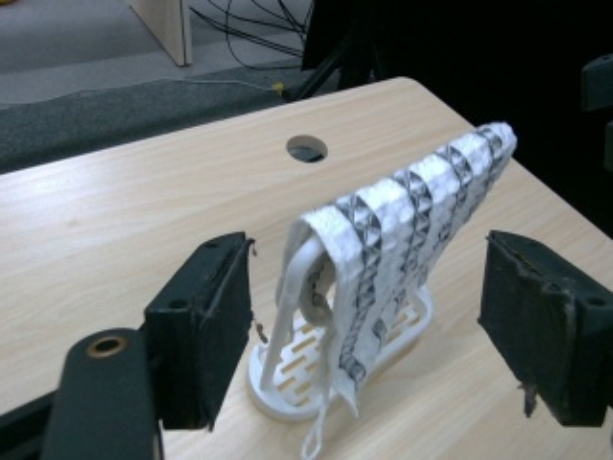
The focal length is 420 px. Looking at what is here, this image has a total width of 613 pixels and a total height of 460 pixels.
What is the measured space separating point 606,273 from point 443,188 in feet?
1.178

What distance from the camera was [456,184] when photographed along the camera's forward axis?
18.9cm

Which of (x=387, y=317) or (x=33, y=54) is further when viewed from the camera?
(x=33, y=54)

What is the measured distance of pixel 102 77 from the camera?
1.500 m

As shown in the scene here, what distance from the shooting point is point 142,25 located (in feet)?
5.745

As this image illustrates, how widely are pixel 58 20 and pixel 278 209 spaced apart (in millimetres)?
1780

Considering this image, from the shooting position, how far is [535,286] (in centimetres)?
7.7

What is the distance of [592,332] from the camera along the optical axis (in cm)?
6.5

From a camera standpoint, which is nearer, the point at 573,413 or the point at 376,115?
the point at 573,413

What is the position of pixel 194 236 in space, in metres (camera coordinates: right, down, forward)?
(-0.101, 0.006, 0.383)

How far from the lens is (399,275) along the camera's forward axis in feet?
0.670

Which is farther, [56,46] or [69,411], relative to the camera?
[56,46]

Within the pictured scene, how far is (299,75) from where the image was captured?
1668mm

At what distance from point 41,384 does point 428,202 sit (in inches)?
11.09

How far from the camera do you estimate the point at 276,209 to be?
0.416 m

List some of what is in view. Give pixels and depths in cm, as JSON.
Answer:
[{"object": "white slotted plastic rack", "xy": [399, 340], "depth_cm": 32.0}]

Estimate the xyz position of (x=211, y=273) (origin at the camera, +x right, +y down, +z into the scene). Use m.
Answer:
(-0.018, 0.008, 0.080)
